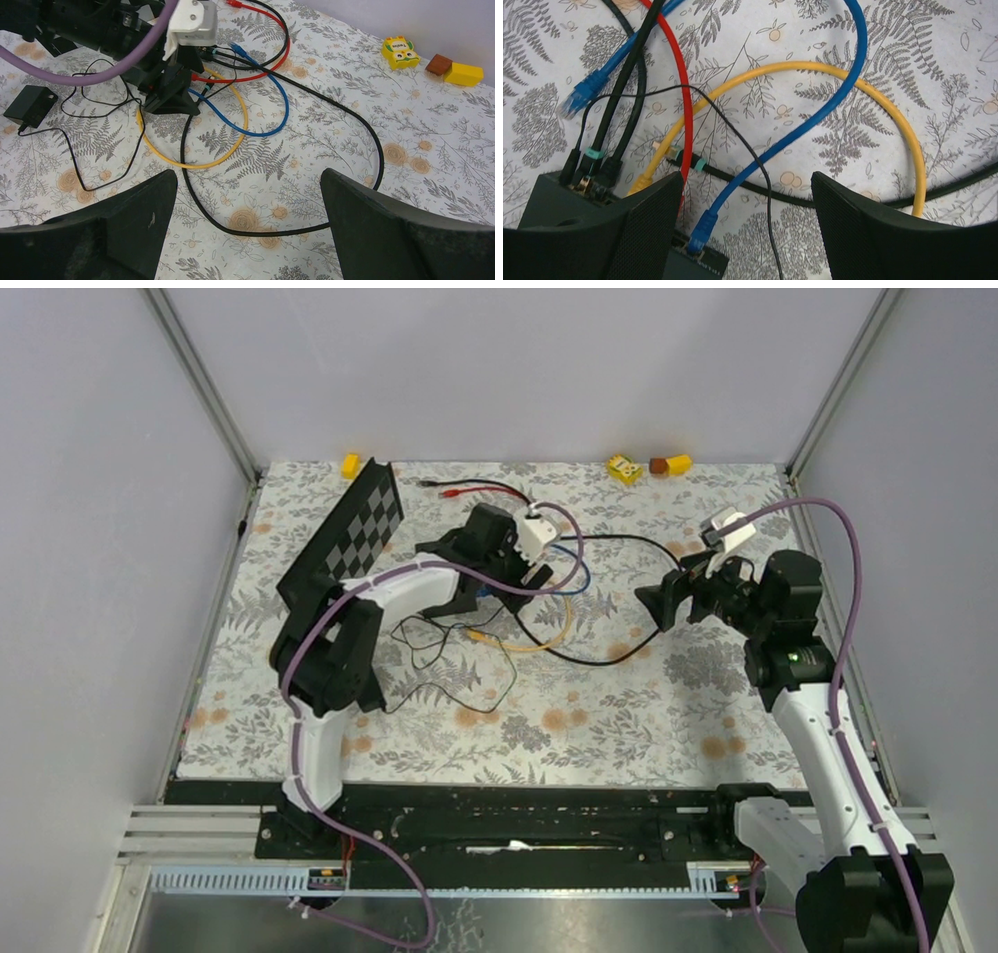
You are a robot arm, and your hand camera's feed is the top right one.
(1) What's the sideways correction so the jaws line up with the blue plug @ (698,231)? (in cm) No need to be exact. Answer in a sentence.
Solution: The lateral offset of the blue plug @ (698,231) from the gripper fingertips is 4 cm left.
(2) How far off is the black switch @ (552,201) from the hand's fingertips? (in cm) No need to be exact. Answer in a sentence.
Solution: Measured at the fingertips, my distance to the black switch @ (552,201) is 15 cm.
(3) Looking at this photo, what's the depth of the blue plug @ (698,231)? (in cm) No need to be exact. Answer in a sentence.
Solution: The z-distance from the camera to the blue plug @ (698,231) is 18 cm.
